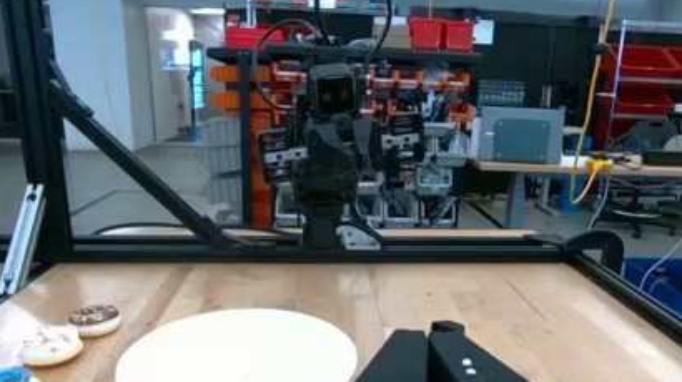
Q: Give the fingertip-relative position of the blue donut, gripper frame. In mm, please.
A: To get to the blue donut: 293mm to the left, 183mm down and 252mm forward.
